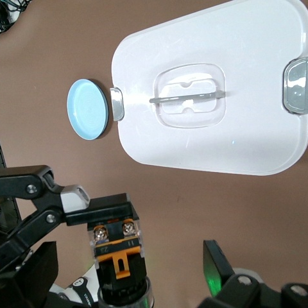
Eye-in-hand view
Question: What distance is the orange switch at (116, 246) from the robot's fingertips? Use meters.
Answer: 0.033

